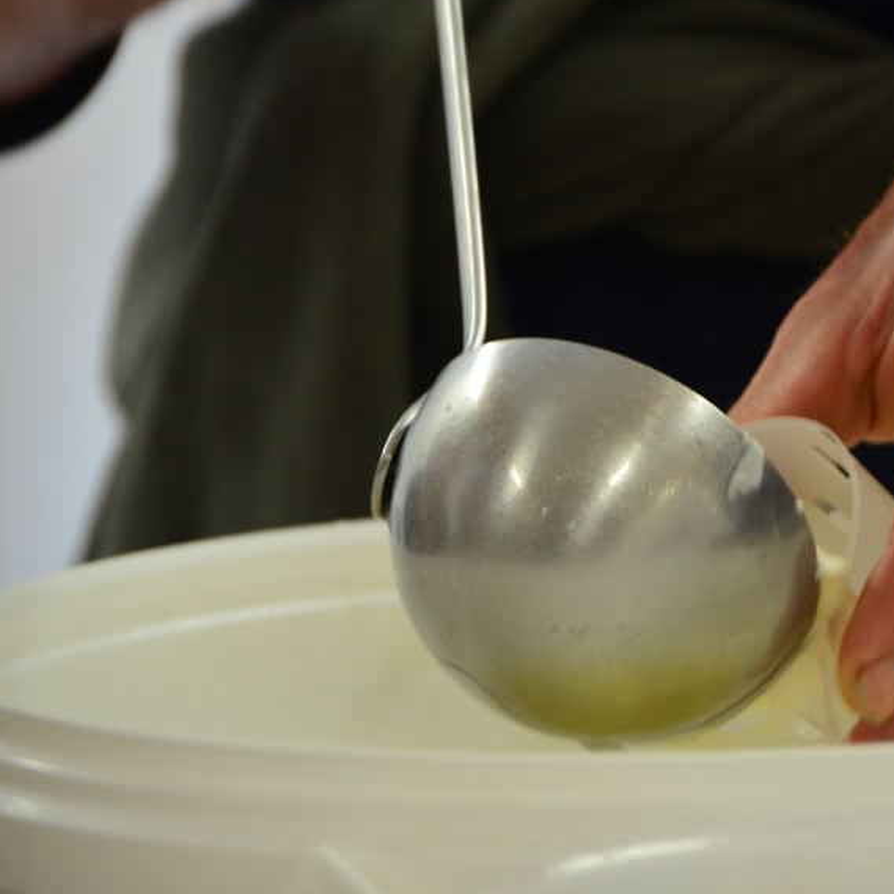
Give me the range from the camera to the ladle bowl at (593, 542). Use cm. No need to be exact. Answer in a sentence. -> In this image, the depth of the ladle bowl at (593, 542) is roughly 49cm.
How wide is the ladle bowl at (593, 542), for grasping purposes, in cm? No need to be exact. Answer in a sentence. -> To grasp the ladle bowl at (593, 542), the gripper must open about 9cm.
